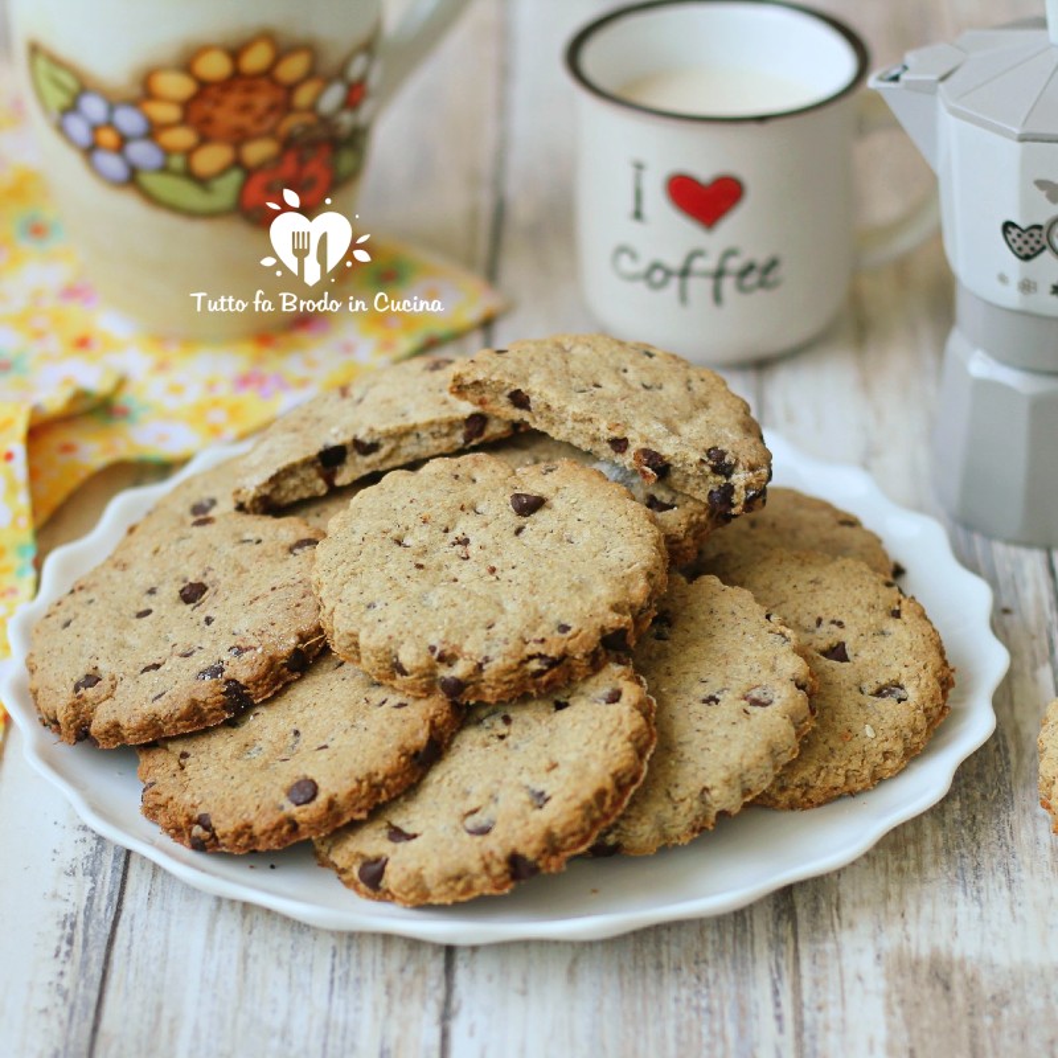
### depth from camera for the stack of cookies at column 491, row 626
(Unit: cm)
50.6

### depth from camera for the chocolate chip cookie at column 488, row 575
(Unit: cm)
51.8

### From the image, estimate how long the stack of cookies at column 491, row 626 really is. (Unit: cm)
20.6

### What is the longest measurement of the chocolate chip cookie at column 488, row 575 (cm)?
8.1

